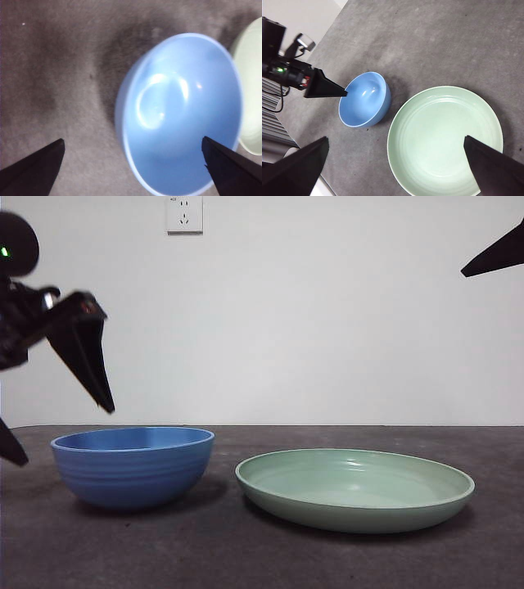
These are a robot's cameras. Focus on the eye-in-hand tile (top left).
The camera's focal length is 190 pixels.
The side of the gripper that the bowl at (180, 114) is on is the right.
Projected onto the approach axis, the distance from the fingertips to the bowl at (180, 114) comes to 8.9 cm.
